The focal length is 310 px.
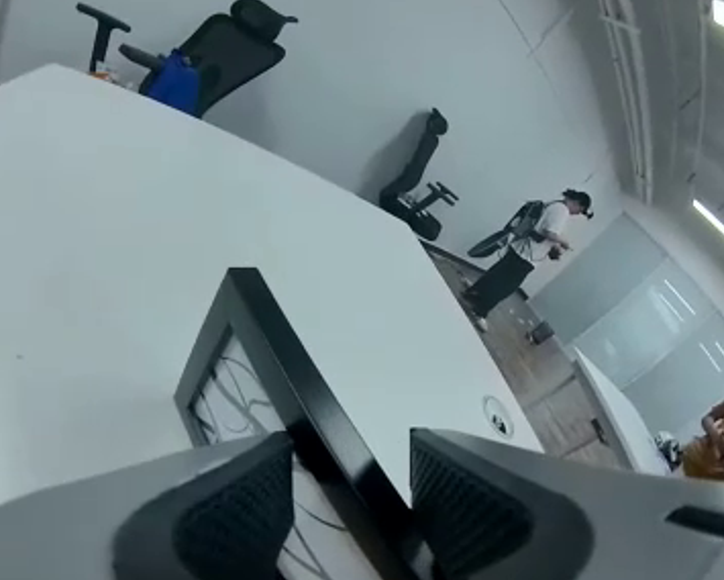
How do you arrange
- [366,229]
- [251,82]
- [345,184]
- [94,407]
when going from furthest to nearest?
[345,184]
[251,82]
[366,229]
[94,407]

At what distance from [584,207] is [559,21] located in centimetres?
170.6

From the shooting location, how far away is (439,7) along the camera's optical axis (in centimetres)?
162.1

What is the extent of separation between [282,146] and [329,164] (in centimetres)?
41.2

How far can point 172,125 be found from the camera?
38.9 cm

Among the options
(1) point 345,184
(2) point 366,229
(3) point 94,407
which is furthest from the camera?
(1) point 345,184

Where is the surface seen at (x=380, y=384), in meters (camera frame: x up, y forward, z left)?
(-0.096, 0.306, -0.019)

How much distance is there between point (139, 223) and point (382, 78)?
2.24 meters

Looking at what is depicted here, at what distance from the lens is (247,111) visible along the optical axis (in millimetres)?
1770

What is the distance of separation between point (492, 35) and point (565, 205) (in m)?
1.62

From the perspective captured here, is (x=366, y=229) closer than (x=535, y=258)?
Yes

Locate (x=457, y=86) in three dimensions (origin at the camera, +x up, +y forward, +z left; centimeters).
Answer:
(162.3, 214.7, -78.1)

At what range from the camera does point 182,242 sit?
0.26 metres

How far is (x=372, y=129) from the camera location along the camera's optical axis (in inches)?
87.10

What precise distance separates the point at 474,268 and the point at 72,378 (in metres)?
4.44

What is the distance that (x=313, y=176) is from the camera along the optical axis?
58.4 centimetres

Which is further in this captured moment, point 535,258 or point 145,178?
point 535,258

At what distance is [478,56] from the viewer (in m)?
1.99

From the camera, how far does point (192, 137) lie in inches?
15.78

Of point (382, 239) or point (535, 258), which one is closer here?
point (382, 239)

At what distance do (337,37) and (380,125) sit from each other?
2.430 ft

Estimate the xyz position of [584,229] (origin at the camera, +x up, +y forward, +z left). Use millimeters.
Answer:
(1002, 4591, -3801)

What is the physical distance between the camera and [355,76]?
1848 millimetres
